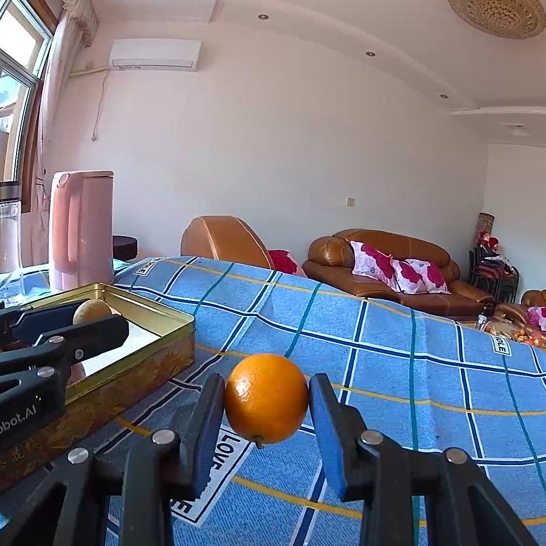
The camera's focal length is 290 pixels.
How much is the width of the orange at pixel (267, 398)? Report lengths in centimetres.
3.6
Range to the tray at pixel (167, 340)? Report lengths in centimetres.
26.5
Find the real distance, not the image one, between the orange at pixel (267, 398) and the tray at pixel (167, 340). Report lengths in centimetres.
18.3
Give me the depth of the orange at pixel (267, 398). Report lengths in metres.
0.107
